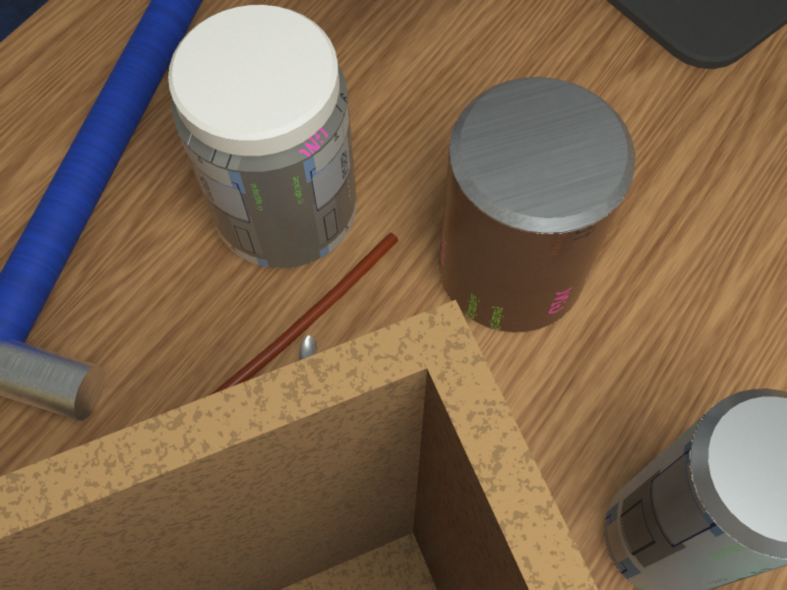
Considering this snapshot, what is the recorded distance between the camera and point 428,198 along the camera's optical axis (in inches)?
18.05

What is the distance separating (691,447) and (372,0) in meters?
0.349

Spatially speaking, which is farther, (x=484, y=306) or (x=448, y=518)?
(x=484, y=306)

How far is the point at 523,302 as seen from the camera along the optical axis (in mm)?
388

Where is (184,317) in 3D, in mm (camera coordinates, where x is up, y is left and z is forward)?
(-11, 104, 431)

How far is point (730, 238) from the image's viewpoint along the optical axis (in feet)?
1.467

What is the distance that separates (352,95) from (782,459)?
31.0cm

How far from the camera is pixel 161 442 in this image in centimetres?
17.9

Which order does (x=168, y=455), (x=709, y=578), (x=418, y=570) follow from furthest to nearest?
(x=418, y=570)
(x=709, y=578)
(x=168, y=455)

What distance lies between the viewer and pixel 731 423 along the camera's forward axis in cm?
26.9

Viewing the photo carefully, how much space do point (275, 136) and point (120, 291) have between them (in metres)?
0.147

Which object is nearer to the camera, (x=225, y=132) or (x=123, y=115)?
(x=225, y=132)

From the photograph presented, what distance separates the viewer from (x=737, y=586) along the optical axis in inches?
14.80

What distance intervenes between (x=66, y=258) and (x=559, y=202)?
0.250 meters

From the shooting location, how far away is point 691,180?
46.2 cm

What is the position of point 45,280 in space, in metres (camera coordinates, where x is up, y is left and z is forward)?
(0.007, 0.169, 0.420)

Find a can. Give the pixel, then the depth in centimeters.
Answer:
(530,200), 33.0 centimeters

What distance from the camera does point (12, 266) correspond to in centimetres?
41.5
